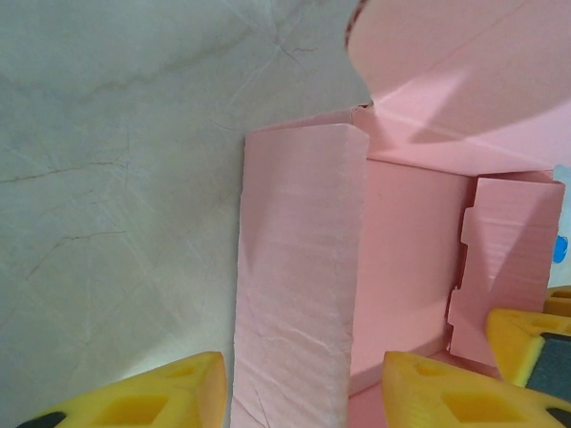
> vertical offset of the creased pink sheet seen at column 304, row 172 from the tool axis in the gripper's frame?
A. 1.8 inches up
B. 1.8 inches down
A. 1.8 inches up
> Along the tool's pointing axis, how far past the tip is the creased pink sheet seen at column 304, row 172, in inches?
0.7 inches
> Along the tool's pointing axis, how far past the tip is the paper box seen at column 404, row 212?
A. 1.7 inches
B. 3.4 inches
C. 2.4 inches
B. 3.4 inches
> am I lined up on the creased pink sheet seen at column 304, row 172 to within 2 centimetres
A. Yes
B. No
B. No
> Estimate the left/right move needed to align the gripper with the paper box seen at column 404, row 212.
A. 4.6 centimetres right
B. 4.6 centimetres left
A. 4.6 centimetres right
